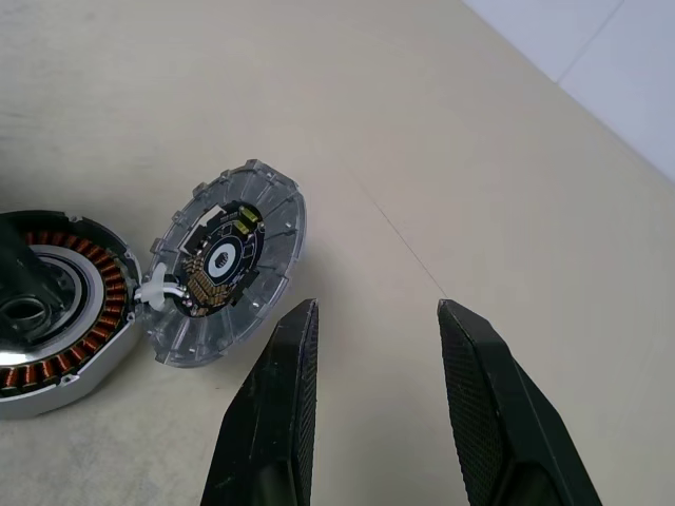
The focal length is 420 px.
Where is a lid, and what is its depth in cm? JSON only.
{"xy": [226, 257], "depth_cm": 17.1}
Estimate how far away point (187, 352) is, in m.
0.146
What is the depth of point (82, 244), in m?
0.194
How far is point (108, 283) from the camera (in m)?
0.188
